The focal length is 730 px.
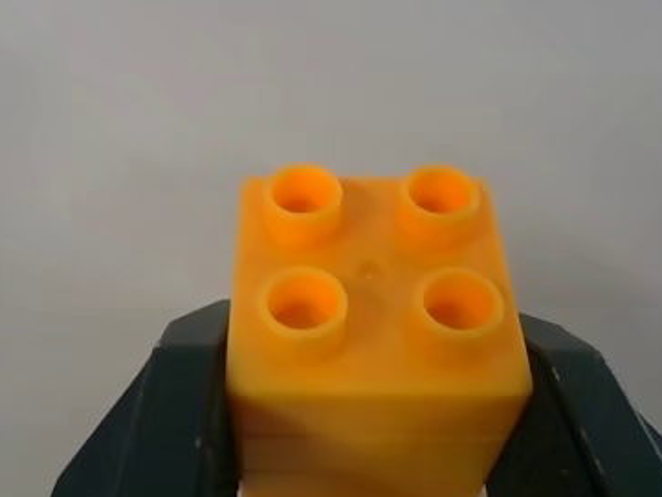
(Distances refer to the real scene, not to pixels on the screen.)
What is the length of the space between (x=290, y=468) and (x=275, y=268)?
23mm

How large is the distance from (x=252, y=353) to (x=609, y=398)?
0.04 m

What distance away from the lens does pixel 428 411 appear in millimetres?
74

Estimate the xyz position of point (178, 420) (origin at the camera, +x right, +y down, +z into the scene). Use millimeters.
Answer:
(-14, 15, 64)

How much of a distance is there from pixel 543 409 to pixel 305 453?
0.03 m

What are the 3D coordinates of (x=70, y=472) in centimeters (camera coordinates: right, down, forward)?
(-2.3, 2.0, 6.2)

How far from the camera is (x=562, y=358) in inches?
2.94

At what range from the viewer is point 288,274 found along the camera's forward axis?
0.08 metres

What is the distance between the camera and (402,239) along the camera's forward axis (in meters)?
0.08

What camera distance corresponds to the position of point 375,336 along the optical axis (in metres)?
0.08

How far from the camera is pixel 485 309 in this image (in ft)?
0.25

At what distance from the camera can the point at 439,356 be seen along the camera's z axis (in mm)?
73

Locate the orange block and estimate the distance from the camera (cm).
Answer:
(378, 343), 7.6 cm

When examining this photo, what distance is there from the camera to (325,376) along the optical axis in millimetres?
73
